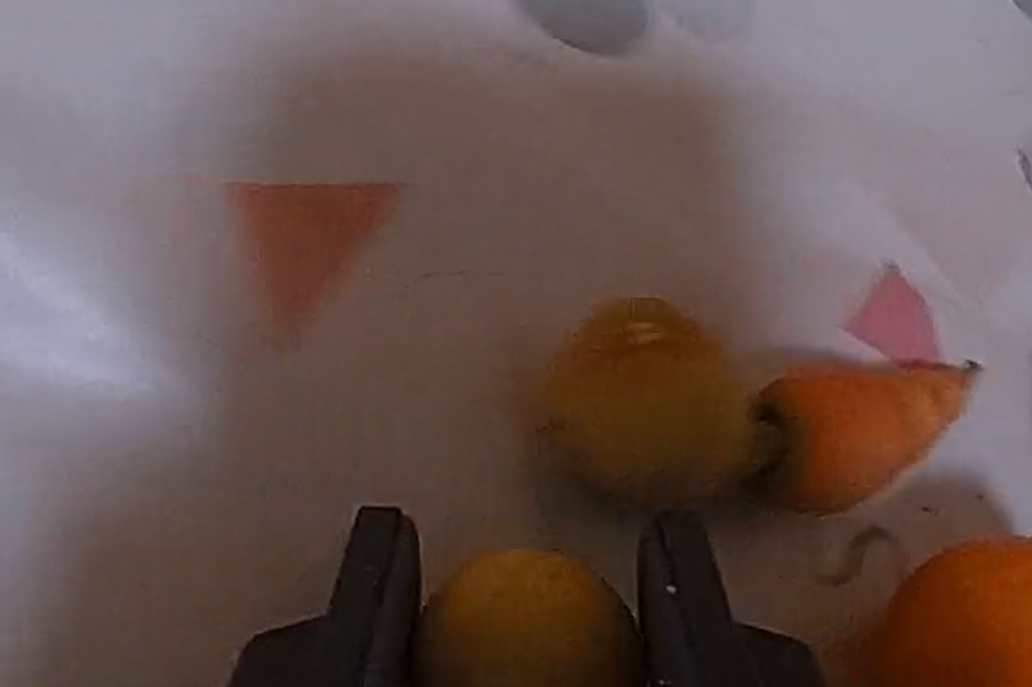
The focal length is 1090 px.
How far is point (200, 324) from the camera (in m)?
0.14
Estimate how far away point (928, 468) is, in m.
0.17
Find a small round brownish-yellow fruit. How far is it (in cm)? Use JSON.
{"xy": [526, 645], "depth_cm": 10.2}
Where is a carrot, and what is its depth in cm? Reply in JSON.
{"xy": [850, 429], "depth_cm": 14.7}
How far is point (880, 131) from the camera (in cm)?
21.2
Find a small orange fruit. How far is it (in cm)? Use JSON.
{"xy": [1008, 661], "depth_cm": 11.8}
